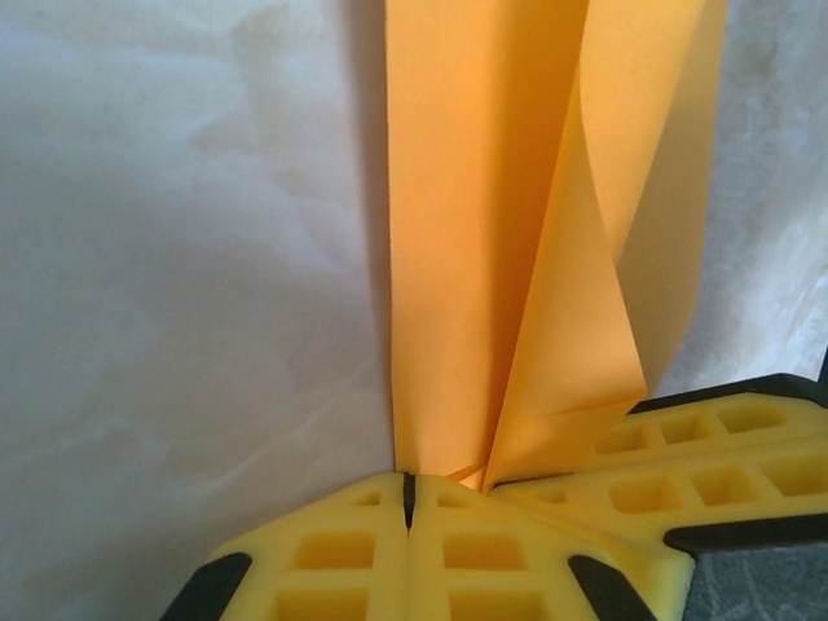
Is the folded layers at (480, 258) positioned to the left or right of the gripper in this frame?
right
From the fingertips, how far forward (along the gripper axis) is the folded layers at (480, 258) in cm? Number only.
1.1
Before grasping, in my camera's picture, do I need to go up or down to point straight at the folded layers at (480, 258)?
up
